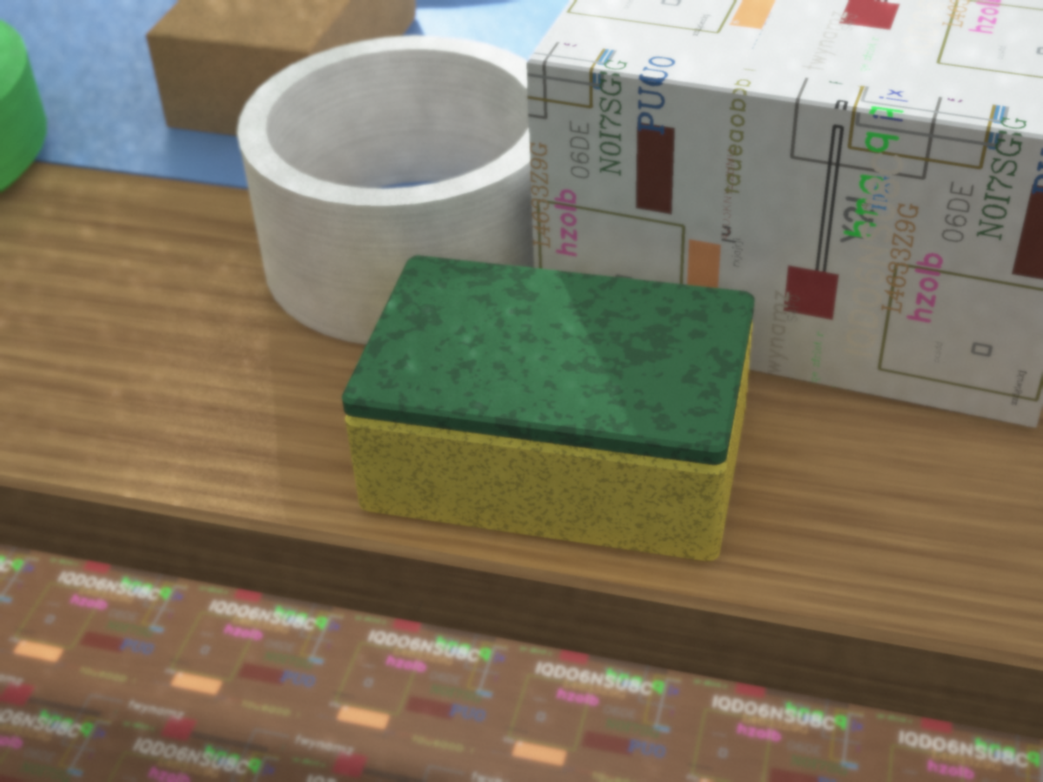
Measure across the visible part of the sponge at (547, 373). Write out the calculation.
Physical span ≈ 6.8 cm
Endpoints: (524, 534), (562, 271)
Span in the image = √((562 - 524)² + (534 - 271)²) = 266 px
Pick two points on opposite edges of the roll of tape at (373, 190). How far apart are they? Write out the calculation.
Physical span ≈ 8.0 cm
Endpoints: (254, 214), (530, 160)
Span in the image = √((530 - 254)² + (214 - 160)²) = 281 px
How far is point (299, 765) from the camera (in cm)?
140.2
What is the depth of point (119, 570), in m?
1.601
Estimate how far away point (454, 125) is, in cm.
45.5
